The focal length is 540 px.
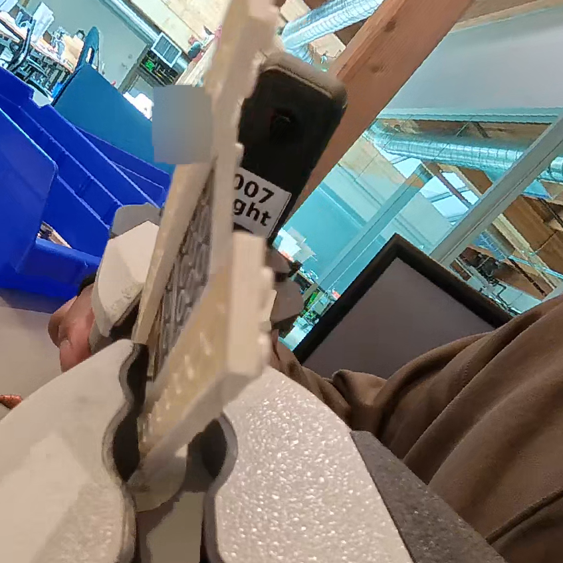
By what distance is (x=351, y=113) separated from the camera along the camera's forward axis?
184.1cm

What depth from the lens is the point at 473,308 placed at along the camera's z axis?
2.787 ft

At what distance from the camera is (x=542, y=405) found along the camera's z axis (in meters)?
0.341

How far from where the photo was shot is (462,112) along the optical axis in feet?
14.072

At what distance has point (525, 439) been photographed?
33.1cm

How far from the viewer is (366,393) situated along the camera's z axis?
1.518ft

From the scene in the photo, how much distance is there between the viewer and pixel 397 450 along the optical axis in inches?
16.09

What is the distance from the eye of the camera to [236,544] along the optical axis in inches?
2.70
